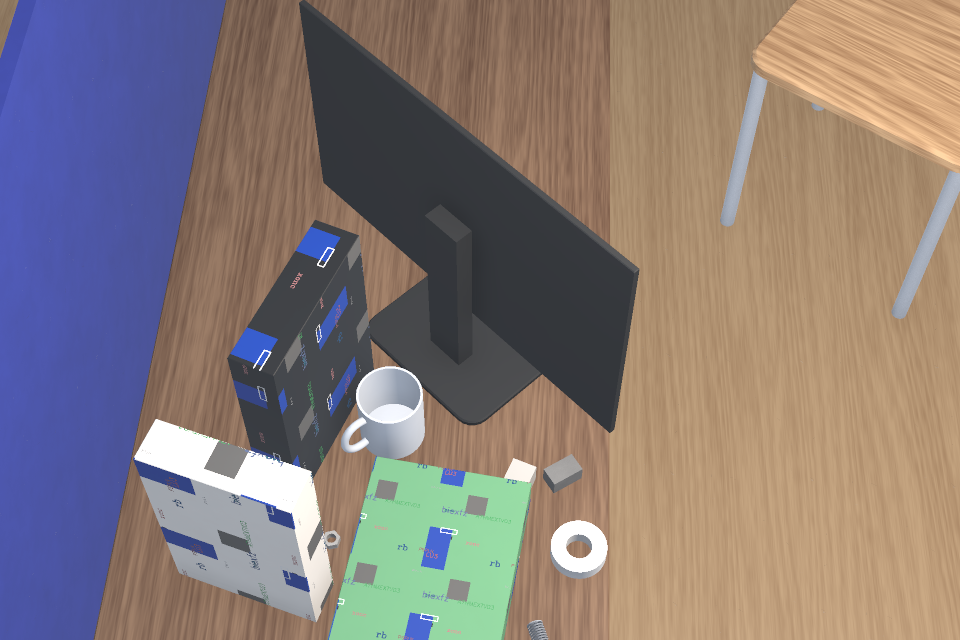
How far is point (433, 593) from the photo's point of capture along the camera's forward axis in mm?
1711

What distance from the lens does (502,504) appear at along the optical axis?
1.776 m

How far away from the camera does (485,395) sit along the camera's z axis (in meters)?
1.914

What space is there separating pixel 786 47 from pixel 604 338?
113.0 centimetres

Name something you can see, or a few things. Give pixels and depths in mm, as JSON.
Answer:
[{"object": "monitor", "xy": [467, 246], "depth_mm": 1743}]

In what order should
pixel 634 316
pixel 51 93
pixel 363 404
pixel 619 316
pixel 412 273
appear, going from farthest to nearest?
1. pixel 634 316
2. pixel 412 273
3. pixel 363 404
4. pixel 51 93
5. pixel 619 316

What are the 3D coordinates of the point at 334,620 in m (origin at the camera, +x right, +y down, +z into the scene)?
(-0.168, 0.347, 1.693)

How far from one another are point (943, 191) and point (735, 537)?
69.2 cm

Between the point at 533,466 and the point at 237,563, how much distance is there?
0.388 m

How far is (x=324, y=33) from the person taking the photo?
67.45 inches

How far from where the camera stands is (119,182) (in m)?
2.025

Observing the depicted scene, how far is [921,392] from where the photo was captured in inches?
106.80

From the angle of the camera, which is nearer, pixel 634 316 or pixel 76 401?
pixel 76 401

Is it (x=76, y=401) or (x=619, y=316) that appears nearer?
(x=619, y=316)

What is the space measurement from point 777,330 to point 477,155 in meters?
1.328

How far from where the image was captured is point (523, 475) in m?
1.825

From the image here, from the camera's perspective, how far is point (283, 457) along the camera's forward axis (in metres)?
1.755

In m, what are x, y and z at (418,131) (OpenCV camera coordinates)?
(-0.070, -0.216, 1.680)
